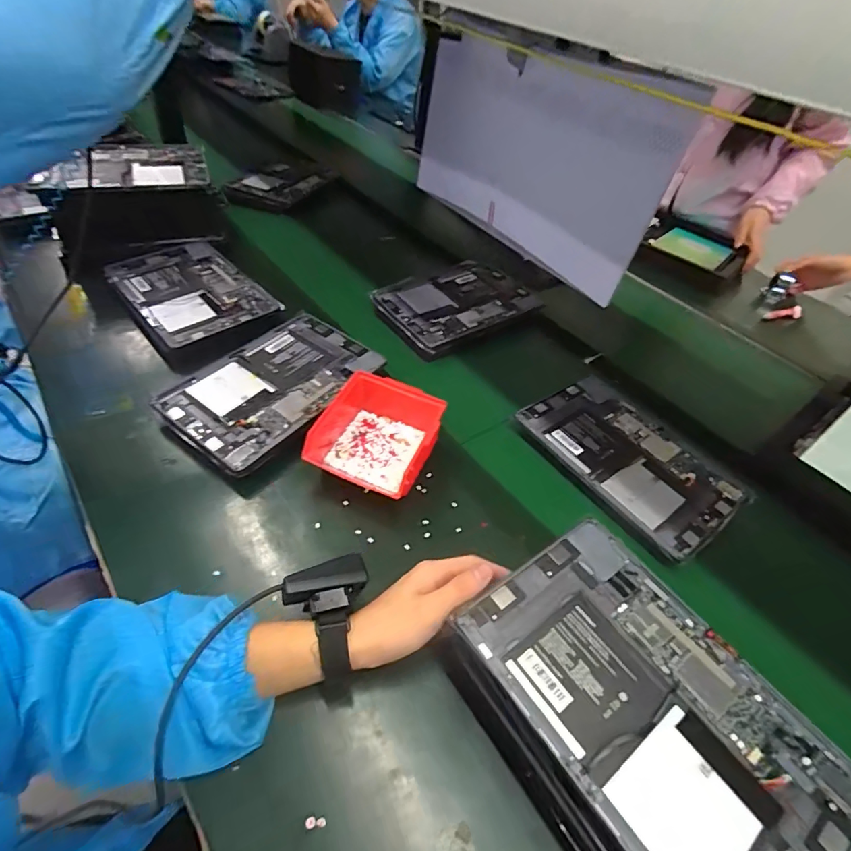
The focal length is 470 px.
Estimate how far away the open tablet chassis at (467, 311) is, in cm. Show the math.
Opposite edges: (370, 295), (542, 303)
True size ~ 29.2 cm
Apparent size = sqrt((542 - 370)**2 + (303 - 295)**2) = 172 px
Distance = focal length * true size / apparent size = 470 * 29.2 / 172 = 79.8 cm
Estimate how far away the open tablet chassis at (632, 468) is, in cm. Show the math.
Opposite edges: (539, 400), (713, 540)
True size ~ 28.4 cm
Apparent size = sqrt((713 - 539)**2 + (540 - 400)**2) = 223 px
Distance = focal length * true size / apparent size = 470 * 28.4 / 223 = 59.9 cm
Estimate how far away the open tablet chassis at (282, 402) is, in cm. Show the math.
Opposite edges: (188, 447), (337, 328)
True size ~ 24.5 cm
Apparent size = sqrt((337 - 188)**2 + (447 - 328)**2) = 191 px
Distance = focal length * true size / apparent size = 470 * 24.5 / 191 = 60.3 cm
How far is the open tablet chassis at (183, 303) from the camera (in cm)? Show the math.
Opposite edges: (104, 269), (284, 309)
True size ~ 28.8 cm
Apparent size = sqrt((284 - 104)**2 + (309 - 269)**2) = 184 px
Distance = focal length * true size / apparent size = 470 * 28.8 / 184 = 73.6 cm
